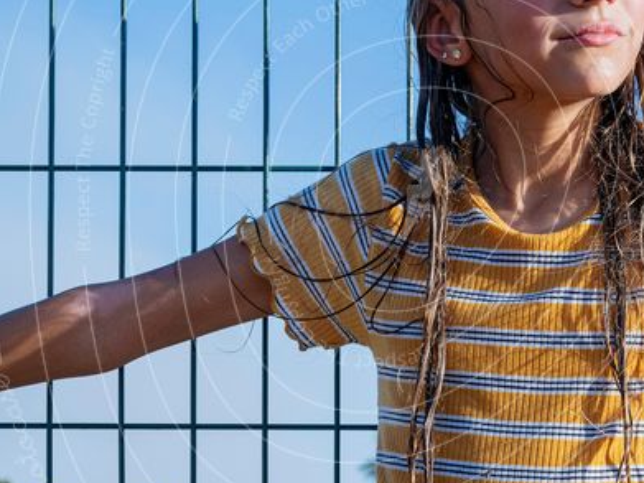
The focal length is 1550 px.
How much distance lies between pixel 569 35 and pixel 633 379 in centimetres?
52

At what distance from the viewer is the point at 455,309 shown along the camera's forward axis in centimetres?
230

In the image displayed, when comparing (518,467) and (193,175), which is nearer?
(518,467)

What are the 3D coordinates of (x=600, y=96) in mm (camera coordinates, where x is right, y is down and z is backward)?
(436, -227, -2401)

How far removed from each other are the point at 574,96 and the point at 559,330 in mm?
362

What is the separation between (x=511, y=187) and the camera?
2.42 meters

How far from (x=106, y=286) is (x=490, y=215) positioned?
67cm

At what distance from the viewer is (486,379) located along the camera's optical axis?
227 cm

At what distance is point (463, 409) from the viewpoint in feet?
7.48

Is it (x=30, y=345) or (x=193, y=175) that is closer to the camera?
(x=30, y=345)

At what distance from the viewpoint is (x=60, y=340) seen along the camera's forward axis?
2570 millimetres

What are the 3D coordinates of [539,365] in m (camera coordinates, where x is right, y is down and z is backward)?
(0.32, 0.18, -2.27)

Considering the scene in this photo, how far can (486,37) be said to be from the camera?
241 centimetres

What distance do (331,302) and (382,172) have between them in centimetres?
23

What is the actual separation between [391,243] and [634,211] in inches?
15.1

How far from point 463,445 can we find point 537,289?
0.84ft

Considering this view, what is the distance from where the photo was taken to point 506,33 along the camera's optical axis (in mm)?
2359

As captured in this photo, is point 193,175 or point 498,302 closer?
point 498,302

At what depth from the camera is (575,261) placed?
230cm

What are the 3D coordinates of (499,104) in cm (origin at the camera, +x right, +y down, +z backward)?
(28, -22, -245)

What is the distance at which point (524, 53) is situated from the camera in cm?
235
